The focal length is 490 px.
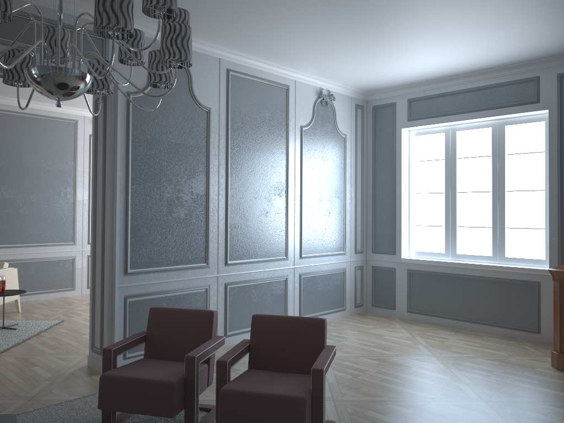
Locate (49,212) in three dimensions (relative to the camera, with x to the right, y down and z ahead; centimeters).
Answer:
(-329, 14, 692)

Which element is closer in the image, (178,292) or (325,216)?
(178,292)

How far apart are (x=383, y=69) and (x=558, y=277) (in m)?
2.60

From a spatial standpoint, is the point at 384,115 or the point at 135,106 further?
the point at 384,115

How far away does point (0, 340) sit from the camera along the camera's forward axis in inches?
182

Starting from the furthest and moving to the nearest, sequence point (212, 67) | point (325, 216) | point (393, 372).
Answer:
point (325, 216) → point (212, 67) → point (393, 372)

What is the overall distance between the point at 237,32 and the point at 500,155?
3054mm

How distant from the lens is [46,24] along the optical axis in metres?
3.41

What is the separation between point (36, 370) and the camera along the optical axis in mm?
3784

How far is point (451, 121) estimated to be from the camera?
540cm

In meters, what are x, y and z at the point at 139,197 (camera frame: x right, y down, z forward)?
(-1.14, -0.04, 3.91)

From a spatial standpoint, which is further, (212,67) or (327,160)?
(327,160)

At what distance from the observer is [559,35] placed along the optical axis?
13.5ft

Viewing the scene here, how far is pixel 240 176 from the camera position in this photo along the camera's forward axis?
4.68m

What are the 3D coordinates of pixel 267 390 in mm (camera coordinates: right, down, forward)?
(-72, 924, 2403)

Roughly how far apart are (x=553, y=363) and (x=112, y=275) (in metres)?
3.58

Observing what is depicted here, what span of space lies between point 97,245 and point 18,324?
2207 millimetres

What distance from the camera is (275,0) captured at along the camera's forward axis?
11.4ft

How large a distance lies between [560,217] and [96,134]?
4240 millimetres

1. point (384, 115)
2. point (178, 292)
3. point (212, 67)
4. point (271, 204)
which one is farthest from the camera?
point (384, 115)

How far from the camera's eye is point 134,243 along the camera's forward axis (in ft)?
12.7

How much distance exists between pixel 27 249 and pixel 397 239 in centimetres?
496

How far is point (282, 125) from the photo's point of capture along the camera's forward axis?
5089mm
